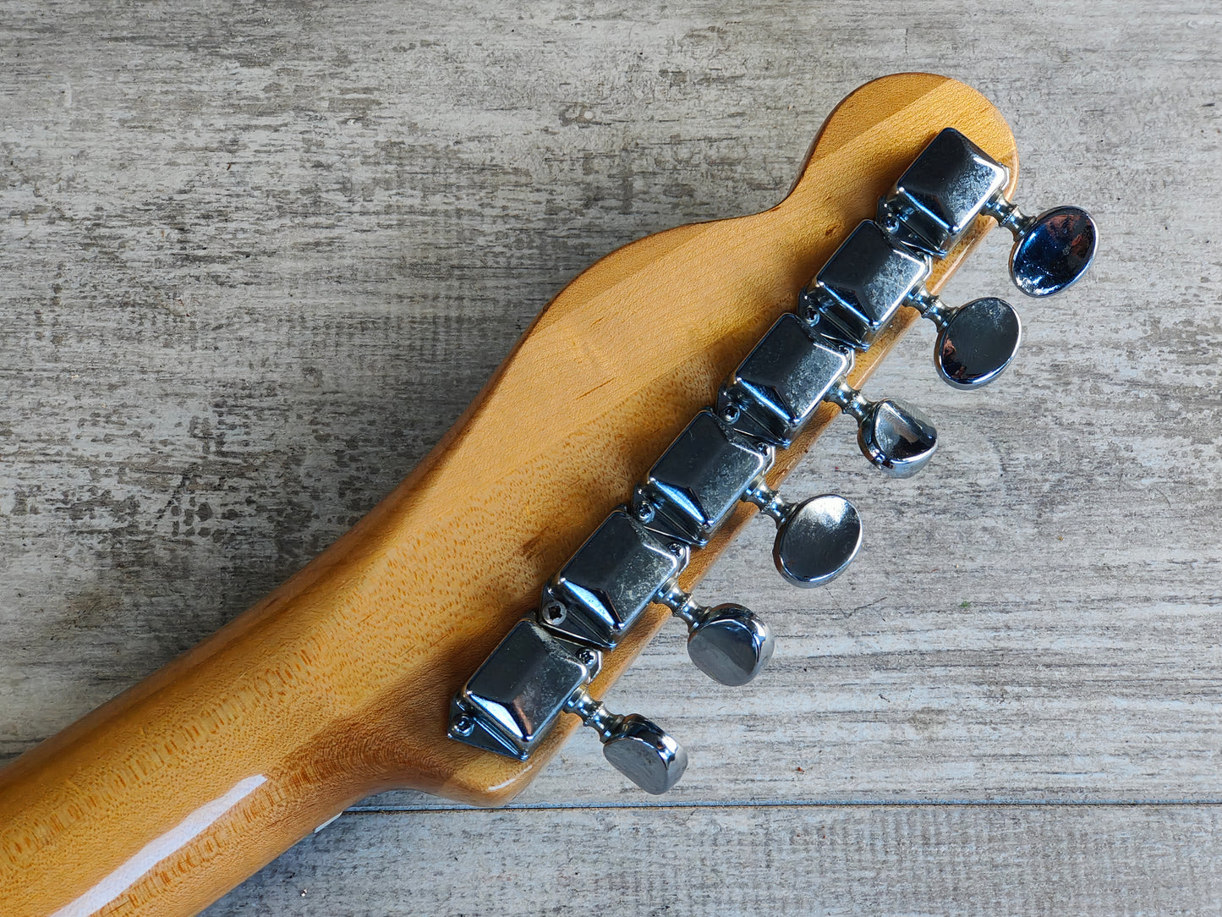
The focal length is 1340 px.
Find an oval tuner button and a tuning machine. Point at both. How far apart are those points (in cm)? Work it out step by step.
Oval tuner button: at (978, 343), depth ~ 25.6 cm
Tuning machine: at (548, 694), depth ~ 24.2 cm
Difference in the image plane ~ 10.4 cm
Depth difference = 25.6 - 24.2 = 1.4 cm
Straight-line distance = sqrt(difference in the image plane**2 + depth difference**2) = sqrt(10.4**2 + 1.4**2) = 10.5 cm
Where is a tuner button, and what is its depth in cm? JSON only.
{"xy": [818, 540], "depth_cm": 24.8}
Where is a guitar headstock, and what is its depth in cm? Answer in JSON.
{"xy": [672, 478], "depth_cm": 24.9}
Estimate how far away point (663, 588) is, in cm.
24.8
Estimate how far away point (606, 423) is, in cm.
25.8
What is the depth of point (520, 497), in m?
0.253
